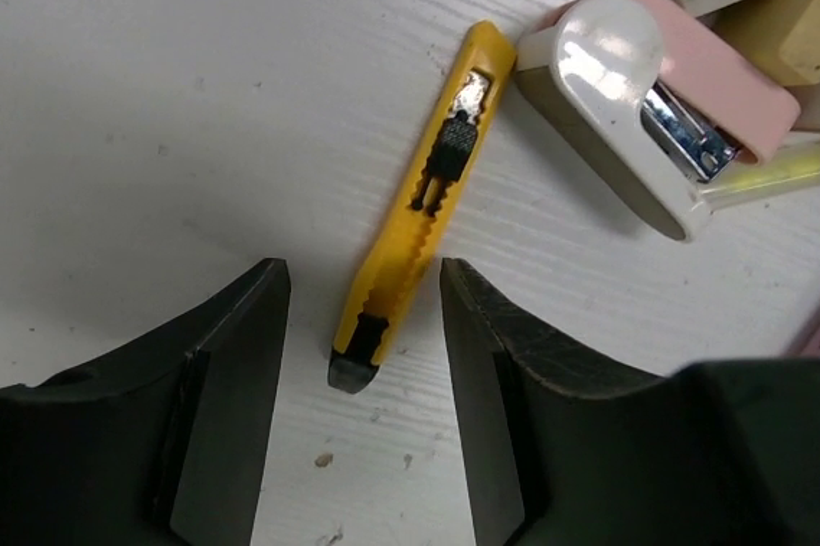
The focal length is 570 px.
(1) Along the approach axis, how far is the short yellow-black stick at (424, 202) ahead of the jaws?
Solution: 0.5 inches
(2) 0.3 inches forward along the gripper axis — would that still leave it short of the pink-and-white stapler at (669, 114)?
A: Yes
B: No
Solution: A
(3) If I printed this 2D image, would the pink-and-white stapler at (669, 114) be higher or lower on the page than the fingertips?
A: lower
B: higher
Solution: B
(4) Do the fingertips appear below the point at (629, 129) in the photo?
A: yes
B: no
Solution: A
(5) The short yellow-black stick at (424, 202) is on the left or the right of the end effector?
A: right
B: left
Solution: A
